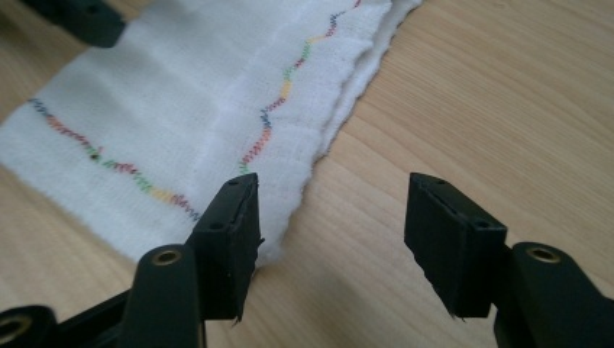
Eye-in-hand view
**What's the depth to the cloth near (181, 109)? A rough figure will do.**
17 centimetres

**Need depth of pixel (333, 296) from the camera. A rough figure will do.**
13 centimetres

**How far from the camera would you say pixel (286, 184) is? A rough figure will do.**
15 centimetres

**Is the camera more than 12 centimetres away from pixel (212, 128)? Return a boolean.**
True

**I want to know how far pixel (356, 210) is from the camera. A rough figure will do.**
15 centimetres

